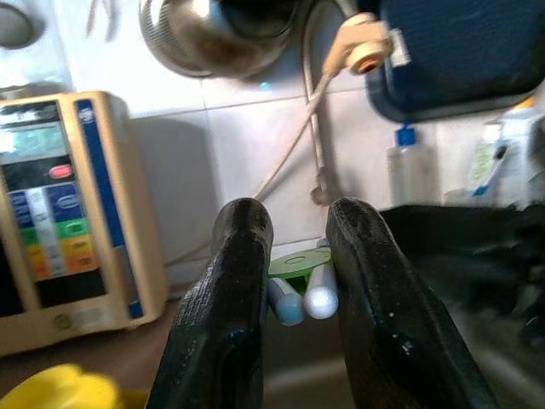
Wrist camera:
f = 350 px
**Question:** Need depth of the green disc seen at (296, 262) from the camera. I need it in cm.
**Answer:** approx. 9.2 centimetres

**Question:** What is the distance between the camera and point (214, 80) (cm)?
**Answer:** approx. 54.4 centimetres

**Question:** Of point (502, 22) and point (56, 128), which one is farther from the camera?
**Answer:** point (502, 22)

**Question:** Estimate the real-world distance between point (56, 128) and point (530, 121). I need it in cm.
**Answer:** approx. 66.7 centimetres

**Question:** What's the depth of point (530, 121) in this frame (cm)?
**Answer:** approx. 54.1 centimetres

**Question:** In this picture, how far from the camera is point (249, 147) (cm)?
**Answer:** approx. 56.1 centimetres

